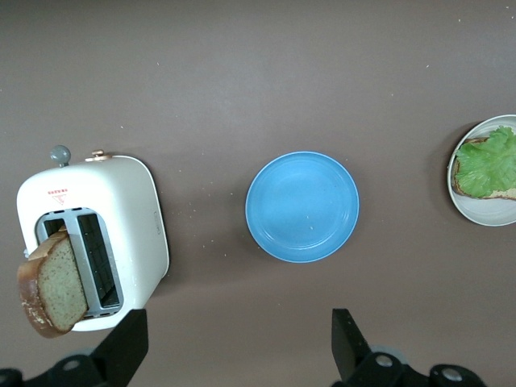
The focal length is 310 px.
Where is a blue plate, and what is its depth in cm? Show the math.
Location: (301, 203)
Endpoints: (246, 207), (358, 207)
Size in the image = 358 - 246 = 112 px
Real size ≈ 19.8 cm
Distance from the camera = focal length · real size / size in the image = 310 · 19.8 / 112 = 54.8 cm
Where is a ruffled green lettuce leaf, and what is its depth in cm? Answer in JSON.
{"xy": [488, 161], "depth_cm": 53.0}
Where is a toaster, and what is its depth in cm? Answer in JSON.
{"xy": [102, 197], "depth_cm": 38.5}
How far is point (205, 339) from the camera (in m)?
0.60
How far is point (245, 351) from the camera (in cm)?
61.3
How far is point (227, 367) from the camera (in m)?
0.62
